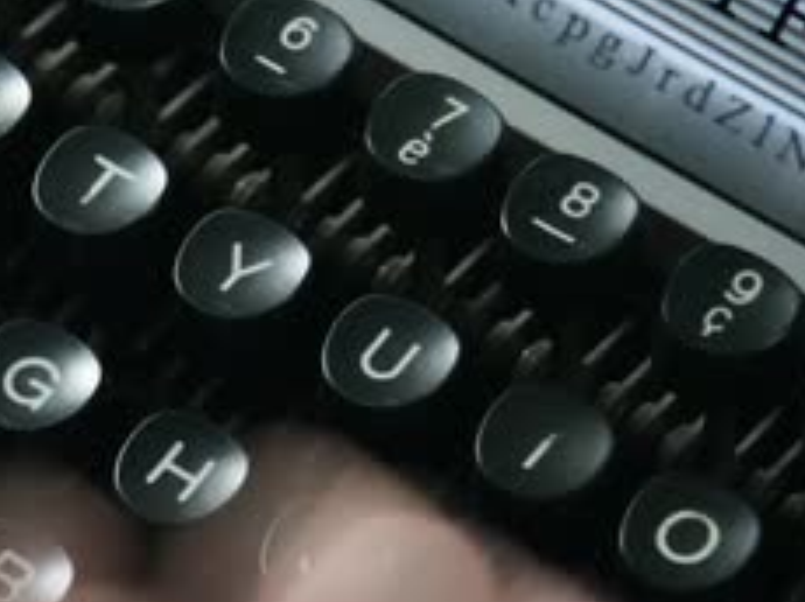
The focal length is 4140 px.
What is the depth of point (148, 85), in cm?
46.9
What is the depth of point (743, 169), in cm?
45.1
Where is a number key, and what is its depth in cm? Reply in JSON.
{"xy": [726, 316], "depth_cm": 44.0}
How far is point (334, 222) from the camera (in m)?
0.463
